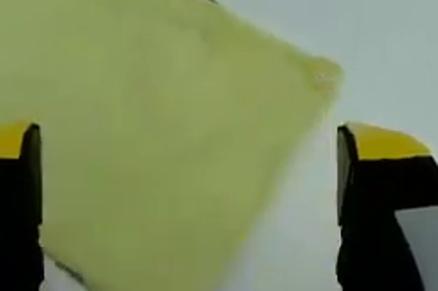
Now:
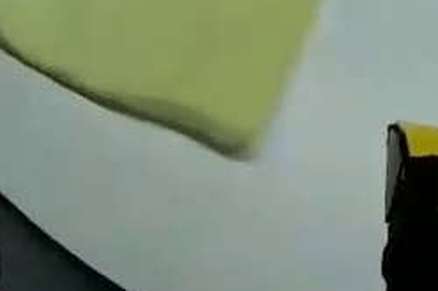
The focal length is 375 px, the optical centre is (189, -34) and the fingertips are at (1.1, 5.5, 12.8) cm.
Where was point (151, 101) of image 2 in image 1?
[58, 229]
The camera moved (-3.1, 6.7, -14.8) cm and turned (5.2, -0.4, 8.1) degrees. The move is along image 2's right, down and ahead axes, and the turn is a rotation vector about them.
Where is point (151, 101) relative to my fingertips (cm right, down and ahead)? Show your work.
Match in image 1: (58, 229)
Lens distortion: too large to triangulate
Estimated depth ≈ 30.4 cm
Right of the camera ≈ -3.3 cm
Down from the camera ≈ 11.5 cm
From the fingertips = (right, down, depth) − fingertips = (-3.3, 11.5, 30.4) − (1.1, 5.5, 12.8) = (-4.4, 6.0, 17.6) cm
Would closing now pinch that exact spot? no
